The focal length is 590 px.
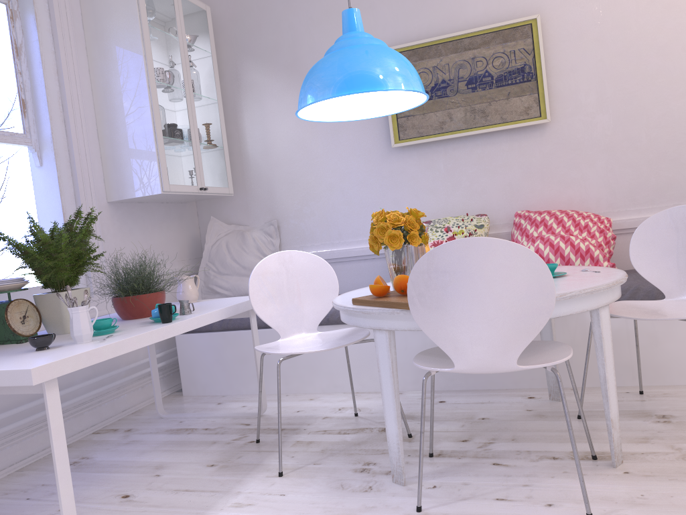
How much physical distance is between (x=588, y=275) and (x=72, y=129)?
9.10ft

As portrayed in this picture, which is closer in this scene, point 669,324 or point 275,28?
point 669,324

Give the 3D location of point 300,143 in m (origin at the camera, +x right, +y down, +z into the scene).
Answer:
(-0.29, -0.78, 4.10)

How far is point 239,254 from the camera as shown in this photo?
4.12 m

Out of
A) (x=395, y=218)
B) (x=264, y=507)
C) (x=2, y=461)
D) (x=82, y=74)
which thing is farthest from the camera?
(x=82, y=74)

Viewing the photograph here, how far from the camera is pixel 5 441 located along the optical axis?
2.73 m

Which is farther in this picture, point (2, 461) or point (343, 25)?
point (2, 461)

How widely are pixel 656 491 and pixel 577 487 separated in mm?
227

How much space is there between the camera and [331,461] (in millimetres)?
2369

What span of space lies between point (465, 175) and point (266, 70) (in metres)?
1.58

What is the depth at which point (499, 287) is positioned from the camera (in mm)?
1713

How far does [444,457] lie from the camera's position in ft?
7.44

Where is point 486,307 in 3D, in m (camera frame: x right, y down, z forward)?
(0.42, 0.15, 1.73)

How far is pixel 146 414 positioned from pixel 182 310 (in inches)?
43.5

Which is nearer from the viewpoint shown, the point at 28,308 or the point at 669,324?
the point at 28,308

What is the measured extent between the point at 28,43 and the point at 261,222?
5.82 feet

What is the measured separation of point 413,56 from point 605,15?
1.12 m

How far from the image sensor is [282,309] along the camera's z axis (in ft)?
9.02

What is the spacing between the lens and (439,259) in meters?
1.76

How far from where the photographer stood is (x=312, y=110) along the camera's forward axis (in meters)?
2.67

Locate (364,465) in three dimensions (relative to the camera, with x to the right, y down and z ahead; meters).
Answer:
(0.08, 0.80, 2.28)

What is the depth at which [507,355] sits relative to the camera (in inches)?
69.0

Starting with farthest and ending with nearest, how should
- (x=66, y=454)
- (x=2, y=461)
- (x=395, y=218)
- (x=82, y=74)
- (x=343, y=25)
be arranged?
(x=82, y=74)
(x=2, y=461)
(x=343, y=25)
(x=395, y=218)
(x=66, y=454)
